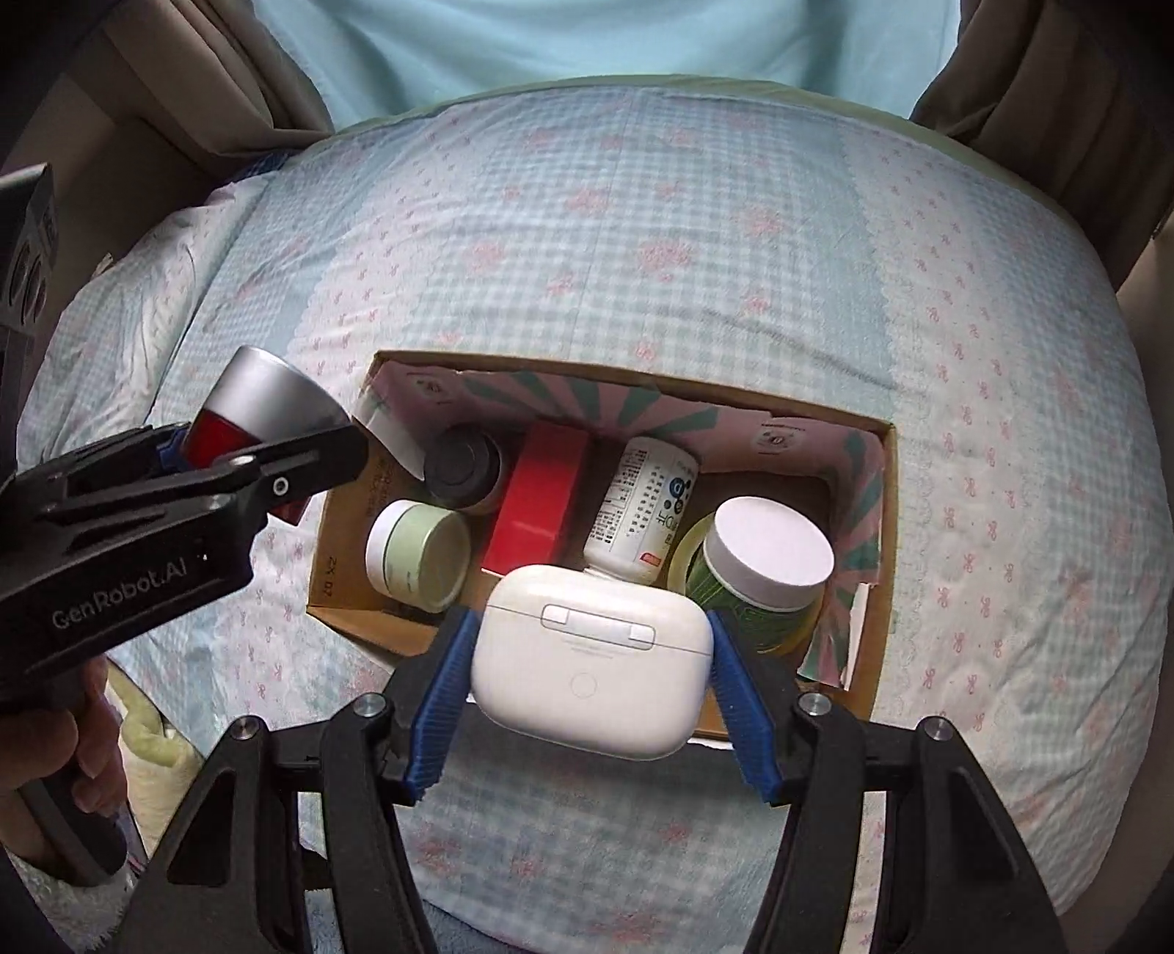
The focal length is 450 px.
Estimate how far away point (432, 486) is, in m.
0.287
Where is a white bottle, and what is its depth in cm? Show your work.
Location: (646, 501)
Endpoints: (605, 496), (678, 526)
Size in pixels = √((678 − 605)² + (526 − 496)²) = 79 px
Real size ≈ 4.7 cm
Depth = focal length × real size / size in pixels = 450 × 4.7 / 79 = 26.8 cm
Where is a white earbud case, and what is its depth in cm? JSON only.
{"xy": [580, 660], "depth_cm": 9.7}
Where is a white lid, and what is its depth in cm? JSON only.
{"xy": [764, 551], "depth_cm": 20.3}
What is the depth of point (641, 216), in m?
0.356
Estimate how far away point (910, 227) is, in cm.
30.4
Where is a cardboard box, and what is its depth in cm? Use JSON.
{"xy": [344, 601], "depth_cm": 25.3}
